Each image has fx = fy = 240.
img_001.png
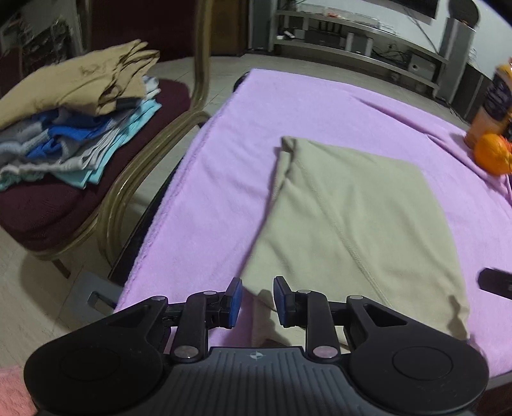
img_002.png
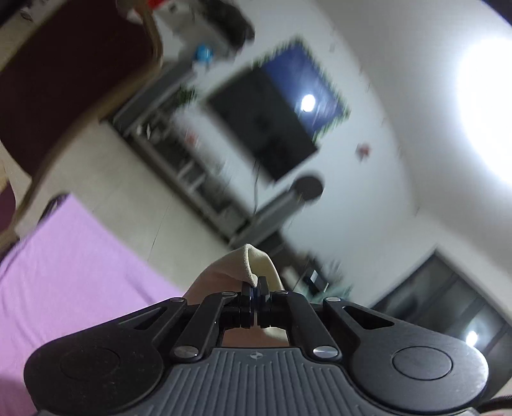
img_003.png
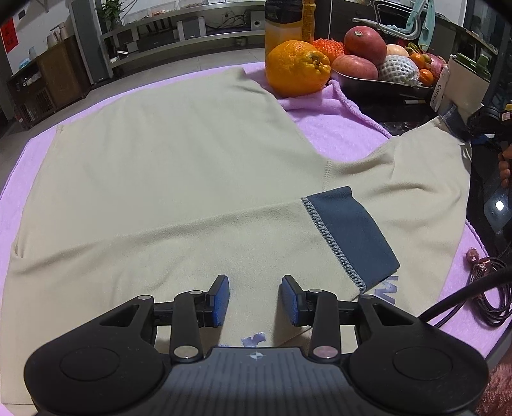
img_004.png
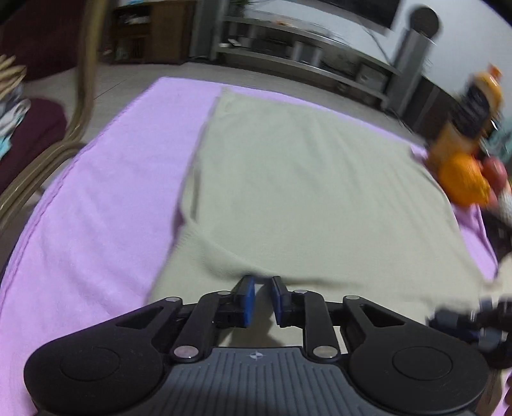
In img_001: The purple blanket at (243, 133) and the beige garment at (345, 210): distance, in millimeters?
193 millimeters

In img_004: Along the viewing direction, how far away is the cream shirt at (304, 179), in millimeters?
255 millimeters

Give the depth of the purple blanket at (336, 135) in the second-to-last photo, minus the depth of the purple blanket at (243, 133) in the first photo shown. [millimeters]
-58 millimeters

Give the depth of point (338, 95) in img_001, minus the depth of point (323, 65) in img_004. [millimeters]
-1345 millimeters

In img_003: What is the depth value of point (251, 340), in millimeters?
140 millimeters

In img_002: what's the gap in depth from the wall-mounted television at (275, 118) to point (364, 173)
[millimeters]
491 millimeters

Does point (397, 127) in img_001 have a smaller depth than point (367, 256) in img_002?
Yes

